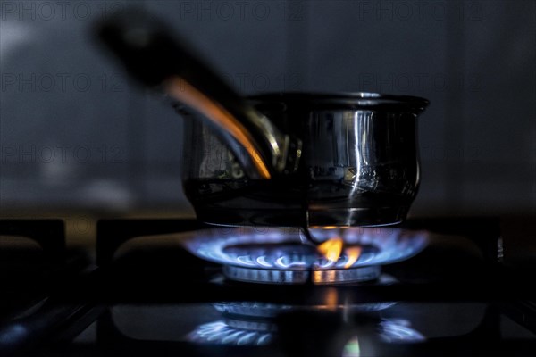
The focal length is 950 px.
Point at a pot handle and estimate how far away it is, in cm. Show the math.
Location: (199, 91)
Endpoints: (110, 16), (294, 171)
Size in the image = √((294 − 110)² + (171 − 16)²) = 241 px
Real size ≈ 11.4 cm
Distance = focal length × real size ÷ size in the image = 950 × 11.4 ÷ 241 = 44.9 cm
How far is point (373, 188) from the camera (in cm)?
53.6
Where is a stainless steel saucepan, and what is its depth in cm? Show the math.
Location: (276, 142)
Endpoints: (102, 40), (413, 198)
Size in the image = √((413 − 102)² + (198 − 40)²) = 349 px
Real size ≈ 19.0 cm
Distance = focal length × real size ÷ size in the image = 950 × 19.0 ÷ 349 = 51.7 cm
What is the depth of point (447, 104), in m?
0.710
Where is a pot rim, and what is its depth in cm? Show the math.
Location: (342, 99)
Endpoints: (247, 97), (428, 103)
Size in the image = √((428 − 247)² + (103 − 97)²) = 181 px
Real size ≈ 9.7 cm
Distance = focal length × real size ÷ size in the image = 950 × 9.7 ÷ 181 = 50.9 cm
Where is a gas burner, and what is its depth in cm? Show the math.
Location: (303, 257)
Endpoints: (190, 252), (422, 248)
Size in the image = √((422 − 190)² + (252 − 248)²) = 232 px
Real size ≈ 14.2 cm
Distance = focal length × real size ÷ size in the image = 950 × 14.2 ÷ 232 = 58.1 cm
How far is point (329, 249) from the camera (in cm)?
56.1
